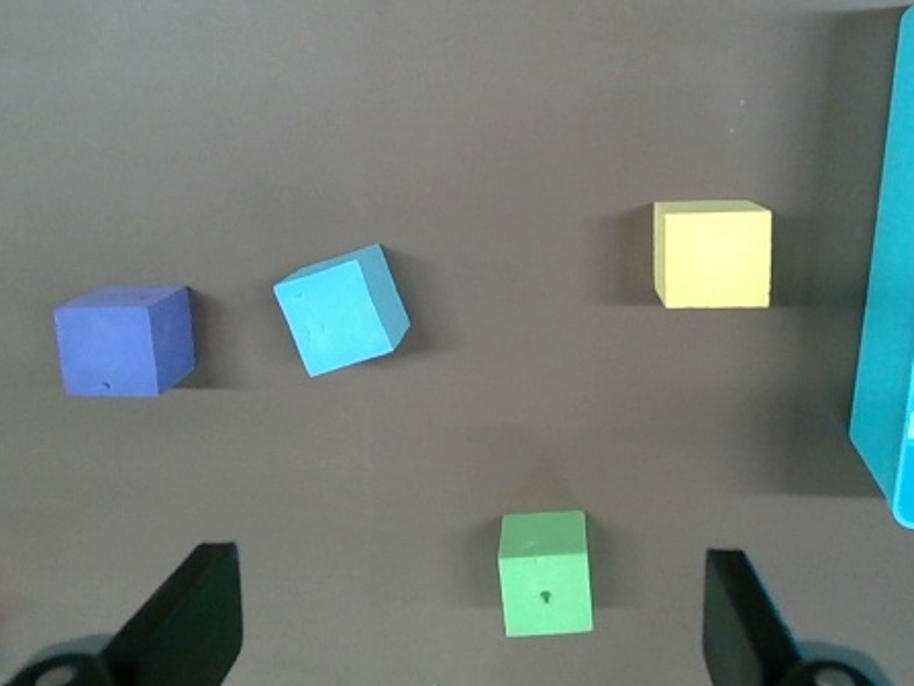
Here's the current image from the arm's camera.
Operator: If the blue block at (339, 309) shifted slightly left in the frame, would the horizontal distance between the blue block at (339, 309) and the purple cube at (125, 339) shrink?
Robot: Yes.
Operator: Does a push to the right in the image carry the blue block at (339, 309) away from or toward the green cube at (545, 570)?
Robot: Toward.
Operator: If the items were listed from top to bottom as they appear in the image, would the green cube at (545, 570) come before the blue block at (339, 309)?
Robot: No.
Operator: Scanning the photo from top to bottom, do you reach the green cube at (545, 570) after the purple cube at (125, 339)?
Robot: Yes.
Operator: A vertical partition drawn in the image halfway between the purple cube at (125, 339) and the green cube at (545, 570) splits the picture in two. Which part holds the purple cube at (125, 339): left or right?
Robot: Left.
